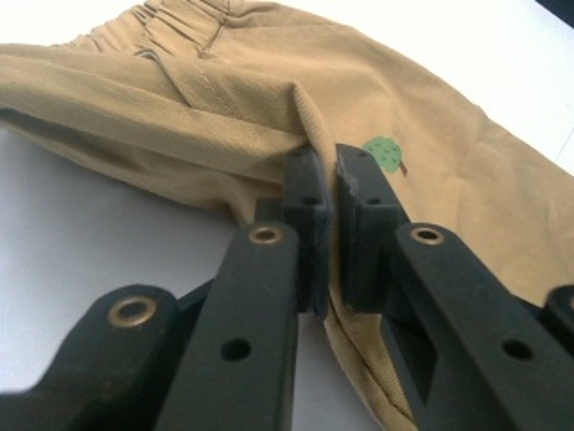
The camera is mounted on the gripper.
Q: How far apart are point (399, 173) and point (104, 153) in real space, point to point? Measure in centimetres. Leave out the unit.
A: 15.1
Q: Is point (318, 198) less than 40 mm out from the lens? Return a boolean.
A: False
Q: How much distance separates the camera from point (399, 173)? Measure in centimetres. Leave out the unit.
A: 22.0
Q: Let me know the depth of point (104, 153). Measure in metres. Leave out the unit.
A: 0.161
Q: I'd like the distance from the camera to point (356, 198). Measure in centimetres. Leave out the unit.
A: 9.0
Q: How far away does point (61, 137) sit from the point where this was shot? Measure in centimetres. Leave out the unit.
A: 15.6
